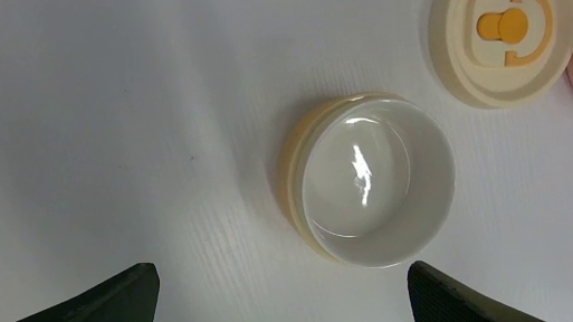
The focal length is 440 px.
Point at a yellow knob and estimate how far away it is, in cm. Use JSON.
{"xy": [507, 27], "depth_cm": 31.4}
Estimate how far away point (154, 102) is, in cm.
28.2
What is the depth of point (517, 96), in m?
0.331
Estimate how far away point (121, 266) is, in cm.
29.9
